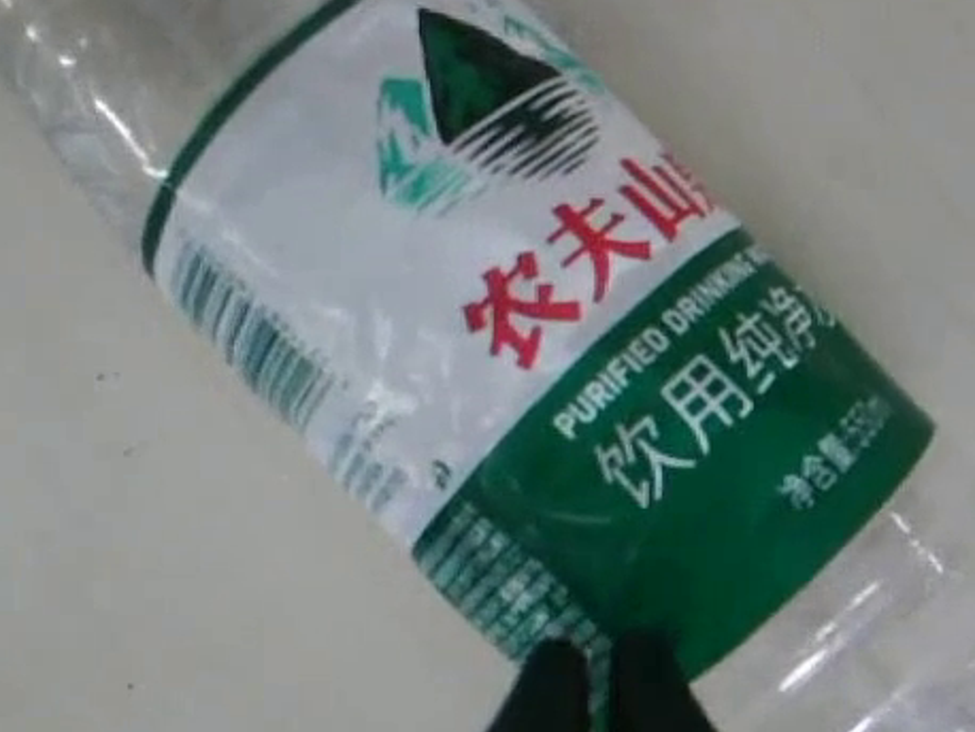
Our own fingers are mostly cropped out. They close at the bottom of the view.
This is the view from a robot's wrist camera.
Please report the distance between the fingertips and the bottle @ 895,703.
The Euclidean distance from the gripper fingertips to the bottle @ 895,703 is 3.2 in.
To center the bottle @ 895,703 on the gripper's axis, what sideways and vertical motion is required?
To line the gripper up with the bottle @ 895,703 in its own frame, it should move 2.1 in right and 1.4 in down.
